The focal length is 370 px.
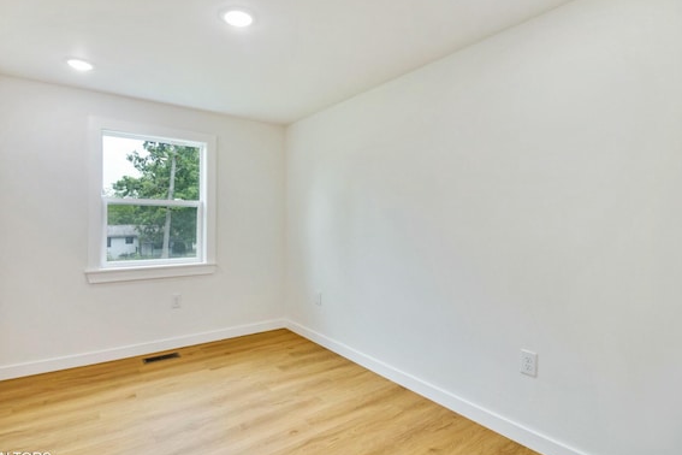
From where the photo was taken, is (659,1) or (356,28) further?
(356,28)

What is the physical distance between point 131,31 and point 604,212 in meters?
2.62

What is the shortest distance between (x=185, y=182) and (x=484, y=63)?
8.97 ft

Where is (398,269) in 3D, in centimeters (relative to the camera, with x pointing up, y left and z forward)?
(-30, -42, 276)

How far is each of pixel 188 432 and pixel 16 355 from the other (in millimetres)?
1706

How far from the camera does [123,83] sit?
9.26 ft

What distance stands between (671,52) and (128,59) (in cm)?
290

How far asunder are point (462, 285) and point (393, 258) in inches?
23.3

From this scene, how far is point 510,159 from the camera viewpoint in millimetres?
2106

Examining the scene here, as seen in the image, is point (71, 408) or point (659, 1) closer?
point (659, 1)

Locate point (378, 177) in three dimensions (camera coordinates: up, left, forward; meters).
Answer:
(0.39, -0.29, 2.94)

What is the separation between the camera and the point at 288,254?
4085mm

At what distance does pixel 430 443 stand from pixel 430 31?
2264 mm

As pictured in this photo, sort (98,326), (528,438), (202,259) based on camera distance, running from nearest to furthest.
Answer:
1. (528,438)
2. (98,326)
3. (202,259)

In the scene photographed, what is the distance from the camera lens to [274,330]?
4.02 meters

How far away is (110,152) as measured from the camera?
3138 mm

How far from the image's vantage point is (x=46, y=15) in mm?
1891

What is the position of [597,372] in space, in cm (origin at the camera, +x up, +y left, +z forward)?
(-67, -119, 179)

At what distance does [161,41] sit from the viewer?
7.13 ft

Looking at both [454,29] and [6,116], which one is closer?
[454,29]

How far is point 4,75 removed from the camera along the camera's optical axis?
8.59 feet

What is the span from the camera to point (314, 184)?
3.66m

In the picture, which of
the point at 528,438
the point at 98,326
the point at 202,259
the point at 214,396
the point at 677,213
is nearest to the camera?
the point at 677,213
